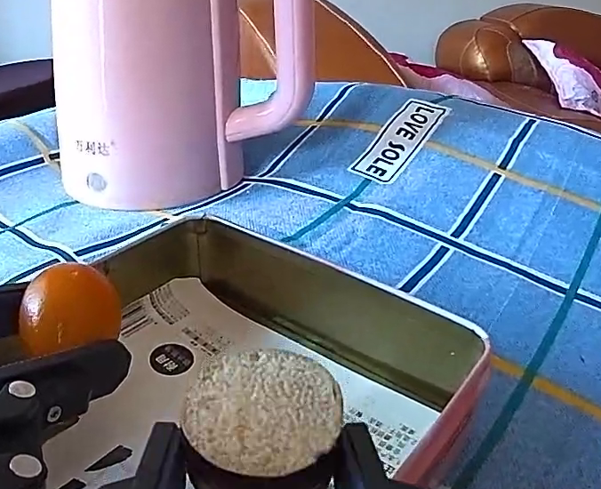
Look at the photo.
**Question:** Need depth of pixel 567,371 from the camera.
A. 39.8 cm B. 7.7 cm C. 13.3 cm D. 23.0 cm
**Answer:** D

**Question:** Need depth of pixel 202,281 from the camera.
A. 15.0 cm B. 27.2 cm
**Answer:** B

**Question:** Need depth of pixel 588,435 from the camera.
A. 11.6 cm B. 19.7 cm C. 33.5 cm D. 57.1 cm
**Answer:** B

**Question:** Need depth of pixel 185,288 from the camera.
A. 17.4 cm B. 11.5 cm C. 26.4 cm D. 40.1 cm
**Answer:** C

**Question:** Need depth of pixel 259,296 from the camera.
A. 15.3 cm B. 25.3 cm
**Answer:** B

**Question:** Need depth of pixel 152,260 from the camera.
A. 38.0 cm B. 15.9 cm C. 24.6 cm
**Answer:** C

